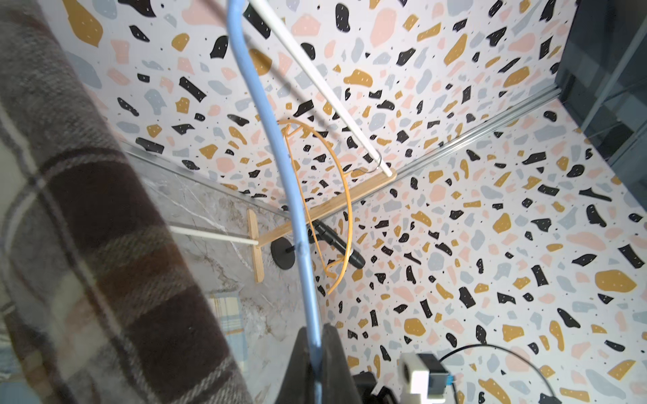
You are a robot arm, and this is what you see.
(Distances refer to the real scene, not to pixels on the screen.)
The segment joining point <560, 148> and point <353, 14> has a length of 27.1 inches.
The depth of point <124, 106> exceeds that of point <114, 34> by 3.7 inches.
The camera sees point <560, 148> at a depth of 25.4 inches.
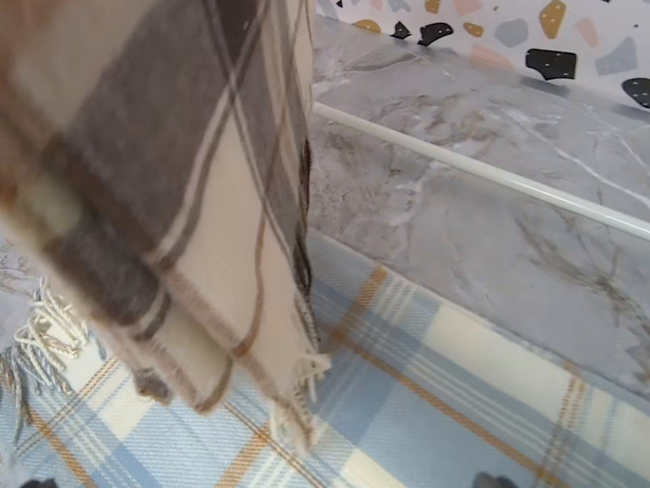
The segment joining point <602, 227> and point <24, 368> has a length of 20.6 inches.
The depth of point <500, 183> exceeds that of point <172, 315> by 12.6 inches.
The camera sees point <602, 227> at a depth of 17.1 inches.
